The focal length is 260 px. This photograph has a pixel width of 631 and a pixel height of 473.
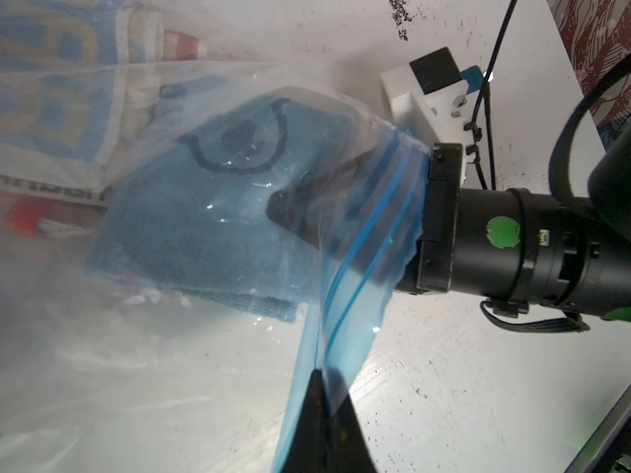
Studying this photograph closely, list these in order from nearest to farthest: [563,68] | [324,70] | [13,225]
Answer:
[13,225] < [324,70] < [563,68]

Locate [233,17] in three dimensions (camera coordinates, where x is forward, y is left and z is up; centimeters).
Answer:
(22.1, 6.8, 17.1)

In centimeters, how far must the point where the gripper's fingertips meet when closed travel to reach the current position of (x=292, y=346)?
11.4

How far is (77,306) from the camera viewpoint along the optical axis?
16.8 cm

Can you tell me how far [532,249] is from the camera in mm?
120

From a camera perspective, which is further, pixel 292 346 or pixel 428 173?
pixel 292 346

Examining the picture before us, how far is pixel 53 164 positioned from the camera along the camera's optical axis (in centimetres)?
16.0

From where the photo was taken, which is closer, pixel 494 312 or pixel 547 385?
pixel 494 312

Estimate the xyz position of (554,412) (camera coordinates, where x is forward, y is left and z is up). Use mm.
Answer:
(279, -258, -178)

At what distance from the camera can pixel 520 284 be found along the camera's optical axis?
0.124 m

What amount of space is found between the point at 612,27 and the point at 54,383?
725 millimetres

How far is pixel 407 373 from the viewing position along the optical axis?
23.2 centimetres

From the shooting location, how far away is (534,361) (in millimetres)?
278

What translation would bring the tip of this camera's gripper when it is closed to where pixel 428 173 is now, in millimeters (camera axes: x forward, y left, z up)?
(25, -49, 76)

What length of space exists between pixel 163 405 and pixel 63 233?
4.64 inches

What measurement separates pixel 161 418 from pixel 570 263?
242 mm

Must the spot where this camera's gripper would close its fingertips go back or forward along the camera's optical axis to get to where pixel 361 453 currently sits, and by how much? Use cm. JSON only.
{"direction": "back", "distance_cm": 3.4}

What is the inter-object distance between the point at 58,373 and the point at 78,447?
0.136 ft

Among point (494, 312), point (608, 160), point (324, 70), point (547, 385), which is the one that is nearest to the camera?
point (608, 160)

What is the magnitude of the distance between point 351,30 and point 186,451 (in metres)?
0.352

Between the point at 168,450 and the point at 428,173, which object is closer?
the point at 428,173

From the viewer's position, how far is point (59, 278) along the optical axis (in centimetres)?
16.7

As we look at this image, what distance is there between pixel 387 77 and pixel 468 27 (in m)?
0.247

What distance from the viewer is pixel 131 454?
168 mm

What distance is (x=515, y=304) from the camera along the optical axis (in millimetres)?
133

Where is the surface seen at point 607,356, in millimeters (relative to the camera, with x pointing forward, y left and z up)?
(315, -360, -138)

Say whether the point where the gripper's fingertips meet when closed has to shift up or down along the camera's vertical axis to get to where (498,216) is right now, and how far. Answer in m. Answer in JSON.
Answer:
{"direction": "up", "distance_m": 0.058}
